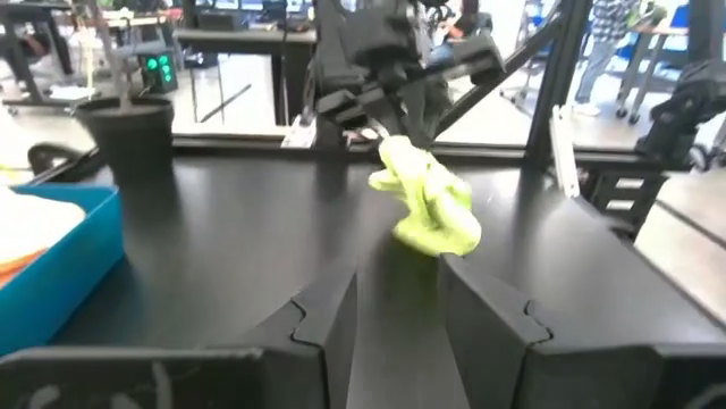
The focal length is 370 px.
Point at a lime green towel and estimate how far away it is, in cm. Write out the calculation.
Position in the image: (439, 228)
Opposite edges: (382, 170), (475, 245)
Size in pixels = √((475 - 382)² + (245 - 170)²) = 119 px
Actual size ≈ 11.8 cm
Depth = focal length × actual size / size in pixels = 370 × 11.8 / 119 = 36.7 cm
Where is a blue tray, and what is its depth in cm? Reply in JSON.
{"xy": [49, 289], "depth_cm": 26.5}
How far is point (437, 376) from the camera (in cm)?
26.0
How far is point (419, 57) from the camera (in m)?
0.33
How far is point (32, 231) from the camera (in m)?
0.27
